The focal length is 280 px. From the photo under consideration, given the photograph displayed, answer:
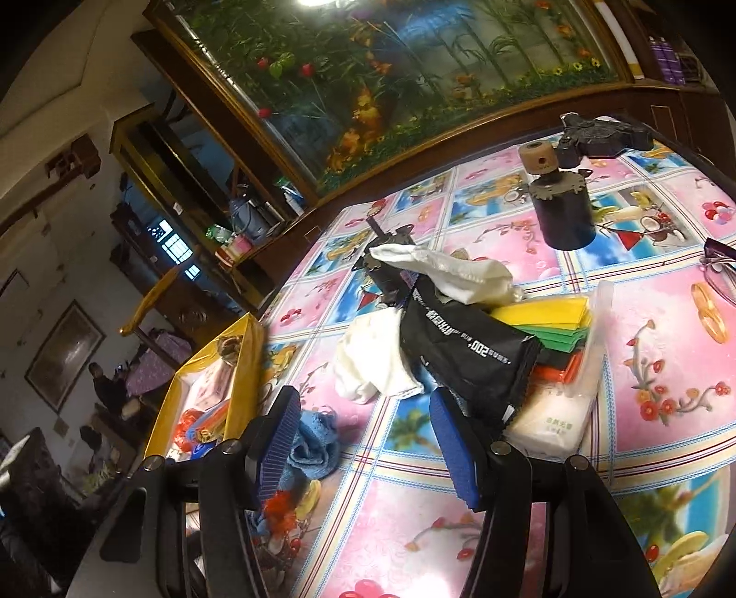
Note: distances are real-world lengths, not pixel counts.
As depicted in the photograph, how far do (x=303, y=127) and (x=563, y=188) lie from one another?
4.981ft

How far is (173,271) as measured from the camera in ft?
2.86

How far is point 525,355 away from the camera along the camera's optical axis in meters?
0.11

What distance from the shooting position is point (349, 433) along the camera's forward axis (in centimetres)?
21.5

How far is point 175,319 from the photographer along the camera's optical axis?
883 millimetres

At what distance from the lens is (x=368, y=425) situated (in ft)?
0.69

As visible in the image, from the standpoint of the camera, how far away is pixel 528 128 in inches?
32.24

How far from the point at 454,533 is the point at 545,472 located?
0.285ft

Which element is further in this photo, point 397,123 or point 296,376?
point 397,123

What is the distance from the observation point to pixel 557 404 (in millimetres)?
113

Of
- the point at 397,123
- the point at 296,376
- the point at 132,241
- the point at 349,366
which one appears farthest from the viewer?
the point at 132,241

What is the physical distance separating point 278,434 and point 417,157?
132.9 cm

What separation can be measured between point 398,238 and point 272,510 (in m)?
0.28

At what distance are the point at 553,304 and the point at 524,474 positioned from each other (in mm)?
109

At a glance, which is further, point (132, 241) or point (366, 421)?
point (132, 241)

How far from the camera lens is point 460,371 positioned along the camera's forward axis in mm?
144

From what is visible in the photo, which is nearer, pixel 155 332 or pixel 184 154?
pixel 184 154

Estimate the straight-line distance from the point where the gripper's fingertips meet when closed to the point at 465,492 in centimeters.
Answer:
6.9

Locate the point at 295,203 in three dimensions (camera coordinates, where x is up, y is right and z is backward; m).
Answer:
(0.701, -0.416, -1.598)

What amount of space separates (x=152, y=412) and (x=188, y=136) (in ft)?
12.57

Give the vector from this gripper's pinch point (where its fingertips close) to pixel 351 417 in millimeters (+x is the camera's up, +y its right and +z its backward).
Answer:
(-47, -11, -97)

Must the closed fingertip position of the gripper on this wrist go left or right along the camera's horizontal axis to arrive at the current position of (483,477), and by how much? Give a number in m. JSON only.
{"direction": "right", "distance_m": 0.032}

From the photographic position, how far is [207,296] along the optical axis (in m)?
3.60

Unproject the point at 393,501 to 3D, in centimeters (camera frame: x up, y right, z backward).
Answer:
(-11.5, 1.9, -15.1)

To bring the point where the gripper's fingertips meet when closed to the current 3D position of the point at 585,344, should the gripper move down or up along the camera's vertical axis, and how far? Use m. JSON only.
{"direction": "up", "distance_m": 0.024}

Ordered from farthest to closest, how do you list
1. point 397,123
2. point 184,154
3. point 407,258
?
point 184,154 > point 397,123 > point 407,258

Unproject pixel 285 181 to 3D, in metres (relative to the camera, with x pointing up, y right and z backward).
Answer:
(0.861, -0.488, -1.583)
